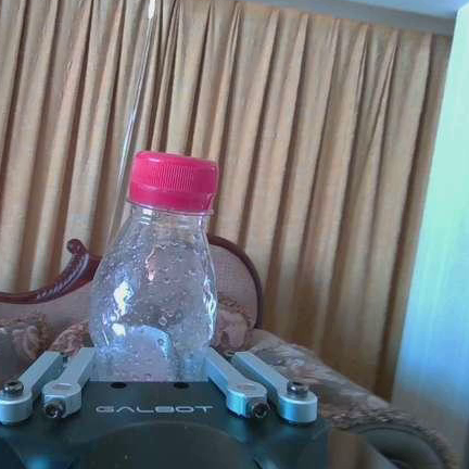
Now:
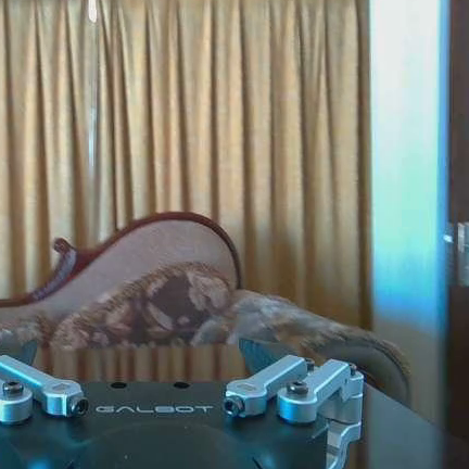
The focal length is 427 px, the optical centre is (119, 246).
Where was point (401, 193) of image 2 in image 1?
[452, 257]
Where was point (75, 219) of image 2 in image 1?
[95, 222]
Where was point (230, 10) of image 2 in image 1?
[296, 31]
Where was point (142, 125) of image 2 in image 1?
[182, 135]
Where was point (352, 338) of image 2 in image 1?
[395, 421]
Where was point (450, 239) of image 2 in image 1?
out of view
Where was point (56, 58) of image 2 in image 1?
[105, 49]
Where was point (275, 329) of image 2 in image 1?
hidden
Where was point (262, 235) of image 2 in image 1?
[287, 272]
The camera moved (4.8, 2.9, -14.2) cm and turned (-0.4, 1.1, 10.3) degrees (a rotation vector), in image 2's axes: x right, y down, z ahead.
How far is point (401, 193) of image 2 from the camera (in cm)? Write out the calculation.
Match in image 1: (452, 257)
Lens distortion: small
With the camera's turn undone = (452, 257) rotated by (0.4, -1.1, -10.3) degrees = (436, 196)
Shift in x = 436 - 401 = 35 px
Pixels from centre = 436 - 119 = 317 px
Depth = (focal length · move right - pixels from centre · move ahead) / shift = (427 · 4.8 - 317 · (-14.2)) / 35 = (2049.6 - (-4501.4)) / 35 = 6551 / 35 = 187.2 cm
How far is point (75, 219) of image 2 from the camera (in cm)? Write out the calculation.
Match in image 1: (95, 222)
Lens distortion: small
With the camera's turn undone = (95, 222) rotated by (0.4, -1.1, -10.3) degrees = (83, 224)
Shift in x = 83 - 75 = 8 px, too small to triangulate
Estimated depth ≈ 238.1 cm
